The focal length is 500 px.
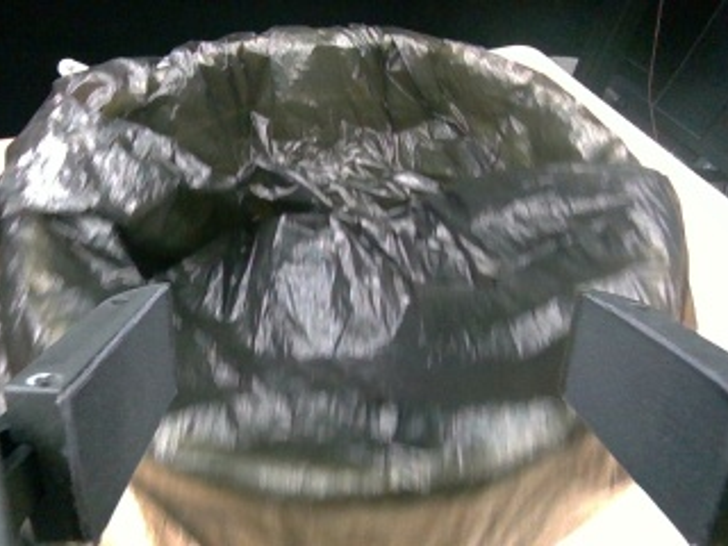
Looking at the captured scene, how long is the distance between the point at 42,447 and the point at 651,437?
90 mm

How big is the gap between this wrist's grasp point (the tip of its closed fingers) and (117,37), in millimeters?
1116

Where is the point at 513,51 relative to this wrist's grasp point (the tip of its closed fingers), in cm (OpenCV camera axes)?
(19.2, -29.5, 54.2)

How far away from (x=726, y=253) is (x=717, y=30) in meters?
1.24

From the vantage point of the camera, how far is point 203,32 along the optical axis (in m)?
1.03

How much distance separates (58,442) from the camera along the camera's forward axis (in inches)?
2.38

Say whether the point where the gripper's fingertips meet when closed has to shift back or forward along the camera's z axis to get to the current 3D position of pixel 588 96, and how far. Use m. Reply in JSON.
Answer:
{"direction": "forward", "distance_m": 0.483}

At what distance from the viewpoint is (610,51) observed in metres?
1.52

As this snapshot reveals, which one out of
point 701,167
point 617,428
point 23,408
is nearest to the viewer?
point 23,408

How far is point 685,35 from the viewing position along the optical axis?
1.40m

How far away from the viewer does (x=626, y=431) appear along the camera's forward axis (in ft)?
0.29

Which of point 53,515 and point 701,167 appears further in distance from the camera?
point 701,167

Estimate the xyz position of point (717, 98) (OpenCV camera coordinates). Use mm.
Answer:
(969, -480, 1450)

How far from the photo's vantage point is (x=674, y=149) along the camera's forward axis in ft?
5.26

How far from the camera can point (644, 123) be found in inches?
63.48

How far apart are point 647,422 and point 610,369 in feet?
0.04

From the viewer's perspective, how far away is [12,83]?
970mm

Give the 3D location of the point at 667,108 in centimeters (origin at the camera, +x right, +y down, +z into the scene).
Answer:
(89.5, -49.0, 154.6)

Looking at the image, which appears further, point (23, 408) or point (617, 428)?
point (617, 428)

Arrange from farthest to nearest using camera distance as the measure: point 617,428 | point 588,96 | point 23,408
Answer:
1. point 588,96
2. point 617,428
3. point 23,408

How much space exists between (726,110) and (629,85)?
0.847 ft

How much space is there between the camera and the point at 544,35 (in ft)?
4.72

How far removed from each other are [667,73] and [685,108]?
114mm

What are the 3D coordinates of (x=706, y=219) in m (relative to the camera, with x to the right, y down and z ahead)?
(0.309, -0.049, 0.477)

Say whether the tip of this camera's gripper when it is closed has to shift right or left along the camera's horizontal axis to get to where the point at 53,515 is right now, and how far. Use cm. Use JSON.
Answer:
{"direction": "left", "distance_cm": 4.1}

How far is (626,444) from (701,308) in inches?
15.38

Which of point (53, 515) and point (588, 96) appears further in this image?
point (588, 96)
